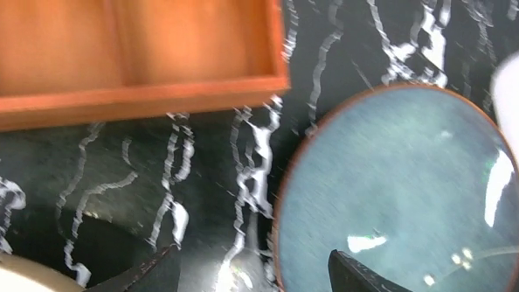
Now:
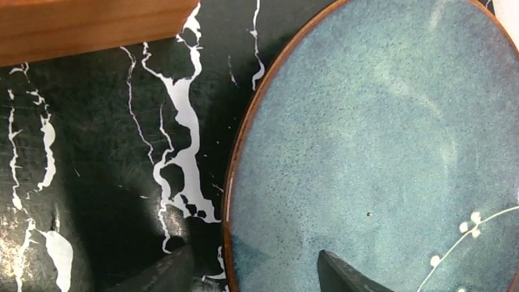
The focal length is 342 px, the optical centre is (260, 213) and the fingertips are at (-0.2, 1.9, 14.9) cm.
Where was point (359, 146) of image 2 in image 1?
[374, 184]
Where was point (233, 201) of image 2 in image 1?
[283, 204]
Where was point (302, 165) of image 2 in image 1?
[331, 190]
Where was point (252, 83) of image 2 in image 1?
[306, 135]
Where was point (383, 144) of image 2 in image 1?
[392, 186]
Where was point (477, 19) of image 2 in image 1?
[469, 112]
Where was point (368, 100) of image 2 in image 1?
[383, 155]
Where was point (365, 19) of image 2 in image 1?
[383, 106]
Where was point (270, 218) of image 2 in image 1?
[306, 220]
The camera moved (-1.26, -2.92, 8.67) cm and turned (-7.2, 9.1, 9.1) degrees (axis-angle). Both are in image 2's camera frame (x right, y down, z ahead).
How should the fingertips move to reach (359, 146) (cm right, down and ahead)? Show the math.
Match in image 1: (374, 184)
Lens distortion: small
Without the rotation = (374, 184) rotated by (7.2, -9.1, -9.1) degrees = (309, 129)
Shift in x = 309 - 359 = -50 px
Pixels from centre = 309 - 260 = 49 px
Depth = (focal length * move right - pixels from centre * move ahead) / shift = (342 * (-1.26) - 49 * 8.67) / (-50) = (-430.92 - 424.83) / (-50) = -855.75 / (-50) = 17.1 cm
Right of the camera = (x - centre x) * depth / focal length = (359 - 260) * 17.1 / 342 = 5.0 cm
Down from the camera = (y - centre y) * depth / focal length = (146 - 213) * 17.1 / 342 = -3.4 cm
Offset = (right, down, depth) - fingertips = (5.0, -3.4, 17.1) - (-0.2, 1.9, 14.9) = (5.2, -5.3, 2.2) cm
If I closed now, would that point be between the fingertips? no
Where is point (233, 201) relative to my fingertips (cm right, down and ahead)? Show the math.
Match in image 1: (283, 204)
Lens distortion: small
Without the rotation = (283, 204) rotated by (7.2, -9.1, -9.1) degrees = (223, 161)
Shift in y = 161 - 201 = -40 px
Pixels from centre = 161 - 213 = -52 px
Depth = (focal length * move down - pixels from centre * move ahead) / shift = (342 * (-2.92) - (-52) * 8.67) / (-40) = (-998.64 - (-450.84)) / (-40) = -547.8 / (-40) = 13.7 cm
Right of the camera = (x - centre x) * depth / focal length = (233 - 260) * 13.7 / 342 = -1.1 cm
Down from the camera = (y - centre y) * depth / focal length = (201 - 213) * 13.7 / 342 = -0.5 cm
Offset = (right, down, depth) - fingertips = (-1.1, -0.5, 13.7) - (-0.2, 1.9, 14.9) = (-0.9, -2.4, -1.2) cm
If I closed now, would that point be between the fingertips? no
